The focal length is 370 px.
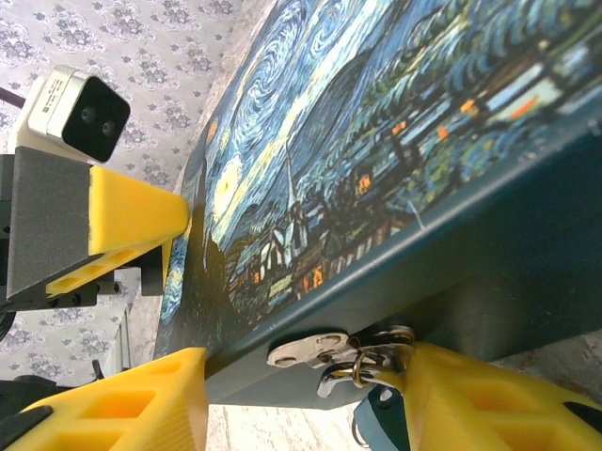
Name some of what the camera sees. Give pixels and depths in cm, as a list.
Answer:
- silvery hasp [308,349]: 7.2 cm

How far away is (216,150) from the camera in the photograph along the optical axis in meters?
0.148

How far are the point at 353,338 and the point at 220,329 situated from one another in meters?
0.033

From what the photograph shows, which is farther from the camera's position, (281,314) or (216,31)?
(216,31)

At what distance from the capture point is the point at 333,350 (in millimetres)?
75

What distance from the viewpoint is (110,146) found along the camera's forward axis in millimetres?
230

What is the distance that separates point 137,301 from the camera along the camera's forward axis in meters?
0.617

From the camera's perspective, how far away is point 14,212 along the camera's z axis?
13.5 cm

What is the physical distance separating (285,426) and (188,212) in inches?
4.54

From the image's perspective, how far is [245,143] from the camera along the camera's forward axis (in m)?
0.119

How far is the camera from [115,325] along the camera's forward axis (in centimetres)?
71.3

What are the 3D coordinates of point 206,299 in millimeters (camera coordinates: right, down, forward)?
(-27, 21, 105)

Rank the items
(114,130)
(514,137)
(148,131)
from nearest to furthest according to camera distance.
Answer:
(514,137) → (114,130) → (148,131)

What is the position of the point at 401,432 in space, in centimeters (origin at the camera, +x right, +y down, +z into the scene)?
(2.8, 5.8, 10.2)

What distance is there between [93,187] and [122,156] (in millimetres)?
590

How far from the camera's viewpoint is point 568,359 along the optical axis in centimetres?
9.2

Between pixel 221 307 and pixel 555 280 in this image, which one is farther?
pixel 221 307
